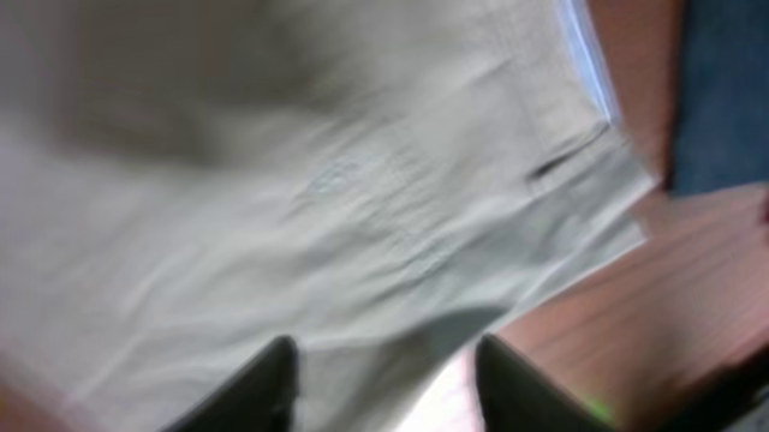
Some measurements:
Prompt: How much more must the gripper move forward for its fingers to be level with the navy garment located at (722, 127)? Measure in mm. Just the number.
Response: 177

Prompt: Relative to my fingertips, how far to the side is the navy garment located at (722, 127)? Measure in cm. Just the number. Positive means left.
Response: -21.5

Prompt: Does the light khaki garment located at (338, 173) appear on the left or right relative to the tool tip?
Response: left

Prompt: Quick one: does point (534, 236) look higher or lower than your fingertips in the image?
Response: higher

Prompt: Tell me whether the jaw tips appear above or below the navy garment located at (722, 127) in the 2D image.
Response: below

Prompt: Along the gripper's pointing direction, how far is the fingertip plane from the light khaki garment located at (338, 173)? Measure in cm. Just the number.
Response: 11.0

